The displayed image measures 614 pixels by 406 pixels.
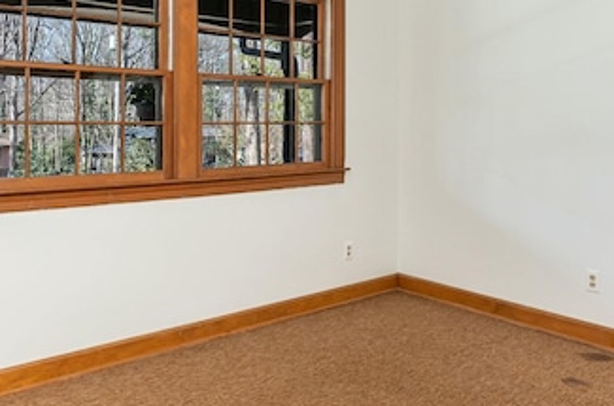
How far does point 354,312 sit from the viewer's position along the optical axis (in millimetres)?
4430

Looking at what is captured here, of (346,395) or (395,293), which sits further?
(395,293)

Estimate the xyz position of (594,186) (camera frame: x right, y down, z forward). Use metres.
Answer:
(1.71, -0.11, 3.74)

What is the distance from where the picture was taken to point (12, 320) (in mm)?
3147

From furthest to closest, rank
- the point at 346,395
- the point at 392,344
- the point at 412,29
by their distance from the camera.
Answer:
1. the point at 412,29
2. the point at 392,344
3. the point at 346,395

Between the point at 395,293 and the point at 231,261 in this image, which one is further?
the point at 395,293

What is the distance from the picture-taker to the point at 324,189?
4.47m

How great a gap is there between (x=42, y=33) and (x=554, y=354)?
332 cm

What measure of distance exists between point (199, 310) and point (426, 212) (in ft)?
6.14

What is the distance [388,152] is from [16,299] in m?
2.82

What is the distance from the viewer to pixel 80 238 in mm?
3330

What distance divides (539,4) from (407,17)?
1.12m

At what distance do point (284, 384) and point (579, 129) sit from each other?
7.48ft

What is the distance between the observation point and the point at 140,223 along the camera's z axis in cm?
356

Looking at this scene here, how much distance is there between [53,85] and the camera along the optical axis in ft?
10.7

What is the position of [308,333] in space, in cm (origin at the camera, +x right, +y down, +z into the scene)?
(1, 79, 401)

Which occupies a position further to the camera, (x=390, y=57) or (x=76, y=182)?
(x=390, y=57)

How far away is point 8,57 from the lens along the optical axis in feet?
10.1

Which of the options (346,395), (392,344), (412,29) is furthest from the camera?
(412,29)

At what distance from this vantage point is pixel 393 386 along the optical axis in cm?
323

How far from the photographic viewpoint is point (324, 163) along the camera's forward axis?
14.8 ft

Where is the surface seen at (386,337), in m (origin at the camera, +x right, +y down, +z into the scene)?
(0.48, 0.80, 3.94)

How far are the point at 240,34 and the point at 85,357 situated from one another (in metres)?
2.15
